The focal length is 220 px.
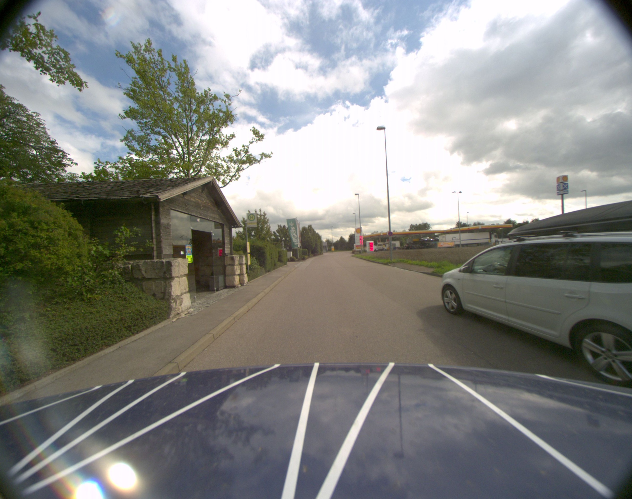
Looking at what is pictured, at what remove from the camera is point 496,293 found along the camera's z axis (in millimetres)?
3750

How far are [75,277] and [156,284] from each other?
1558 mm

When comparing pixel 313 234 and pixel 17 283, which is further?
pixel 313 234

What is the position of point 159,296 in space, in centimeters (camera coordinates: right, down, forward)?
(-321, 90, 453)

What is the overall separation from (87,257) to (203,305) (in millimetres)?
3330

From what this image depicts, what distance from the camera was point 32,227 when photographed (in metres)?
2.54

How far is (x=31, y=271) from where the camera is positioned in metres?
2.42

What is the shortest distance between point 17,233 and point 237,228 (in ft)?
23.2

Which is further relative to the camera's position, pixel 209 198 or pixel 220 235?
pixel 220 235

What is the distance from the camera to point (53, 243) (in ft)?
8.85

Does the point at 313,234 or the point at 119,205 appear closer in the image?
the point at 119,205

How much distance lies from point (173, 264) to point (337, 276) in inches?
374

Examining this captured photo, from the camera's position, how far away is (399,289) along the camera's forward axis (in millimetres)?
9000

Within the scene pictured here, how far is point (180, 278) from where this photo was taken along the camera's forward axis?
17.1 ft

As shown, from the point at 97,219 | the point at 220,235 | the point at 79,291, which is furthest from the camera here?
the point at 220,235

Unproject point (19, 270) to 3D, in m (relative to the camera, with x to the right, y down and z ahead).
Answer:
(-3.34, 0.21, 2.49)

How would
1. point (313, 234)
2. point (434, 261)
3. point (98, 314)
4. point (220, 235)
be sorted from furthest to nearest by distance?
point (313, 234) → point (434, 261) → point (220, 235) → point (98, 314)

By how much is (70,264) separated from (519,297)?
6249mm

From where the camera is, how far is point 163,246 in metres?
5.20

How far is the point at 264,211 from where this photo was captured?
31.6 metres

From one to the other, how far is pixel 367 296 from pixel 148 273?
6.24 metres

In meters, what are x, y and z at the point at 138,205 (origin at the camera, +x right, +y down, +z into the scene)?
(-3.53, -0.91, 4.38)

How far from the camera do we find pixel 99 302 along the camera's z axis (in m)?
3.83
